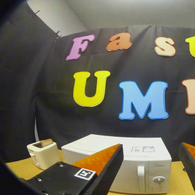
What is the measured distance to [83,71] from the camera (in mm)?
1011

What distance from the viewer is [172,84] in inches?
27.29

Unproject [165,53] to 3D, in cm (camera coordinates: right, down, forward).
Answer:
(49.3, -40.9, 75.6)

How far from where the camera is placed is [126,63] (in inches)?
34.40

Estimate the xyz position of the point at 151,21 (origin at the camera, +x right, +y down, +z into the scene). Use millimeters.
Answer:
(732, -1541, 1510)

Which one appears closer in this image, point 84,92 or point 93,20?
point 84,92

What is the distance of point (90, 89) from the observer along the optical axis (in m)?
0.949

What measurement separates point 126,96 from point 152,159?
591 mm

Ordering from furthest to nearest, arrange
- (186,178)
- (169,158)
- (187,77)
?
(187,77), (186,178), (169,158)

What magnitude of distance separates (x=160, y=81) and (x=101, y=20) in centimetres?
204.6

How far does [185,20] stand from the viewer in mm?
1163

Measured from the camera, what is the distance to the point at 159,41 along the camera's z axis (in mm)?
795

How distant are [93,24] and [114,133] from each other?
2334 mm

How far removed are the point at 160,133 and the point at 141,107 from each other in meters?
0.244

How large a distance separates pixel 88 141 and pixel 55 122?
597mm

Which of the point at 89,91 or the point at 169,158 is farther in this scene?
the point at 89,91

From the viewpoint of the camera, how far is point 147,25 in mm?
879

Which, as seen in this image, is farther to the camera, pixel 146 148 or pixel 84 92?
pixel 84 92

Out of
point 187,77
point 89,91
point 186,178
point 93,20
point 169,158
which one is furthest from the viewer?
point 93,20

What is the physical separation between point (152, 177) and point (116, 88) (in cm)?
70.2

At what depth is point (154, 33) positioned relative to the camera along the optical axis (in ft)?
2.719

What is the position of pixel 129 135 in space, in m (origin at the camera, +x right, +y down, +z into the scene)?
(0.207, 0.308, 0.764)

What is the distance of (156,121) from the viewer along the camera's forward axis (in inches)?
27.76
